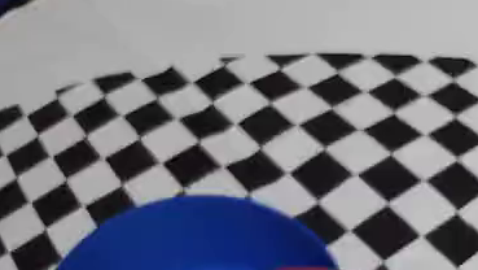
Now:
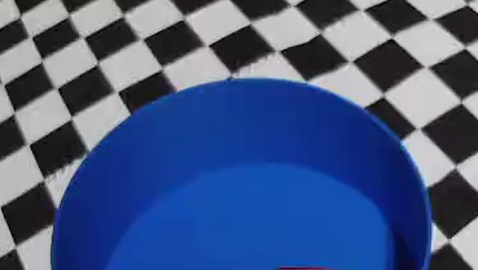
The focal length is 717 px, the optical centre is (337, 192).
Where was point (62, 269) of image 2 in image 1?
out of view
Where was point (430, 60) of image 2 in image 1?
[359, 168]
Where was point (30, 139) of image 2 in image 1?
[10, 247]
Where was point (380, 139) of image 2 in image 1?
[306, 244]
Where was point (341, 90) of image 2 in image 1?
[276, 201]
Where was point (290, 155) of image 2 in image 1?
[236, 258]
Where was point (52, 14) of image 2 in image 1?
[23, 134]
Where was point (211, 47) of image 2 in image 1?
[165, 164]
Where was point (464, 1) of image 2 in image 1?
[390, 111]
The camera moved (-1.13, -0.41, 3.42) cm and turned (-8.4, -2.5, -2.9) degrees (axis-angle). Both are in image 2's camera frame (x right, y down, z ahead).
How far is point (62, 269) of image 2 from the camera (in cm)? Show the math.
Match in image 1: out of view, so can't triangulate
Depth by eye ≈ 18.1 cm
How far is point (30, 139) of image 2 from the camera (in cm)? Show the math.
Match in image 1: (10, 247)
Lens distortion: too large to triangulate
Depth by eye ≈ 25.6 cm
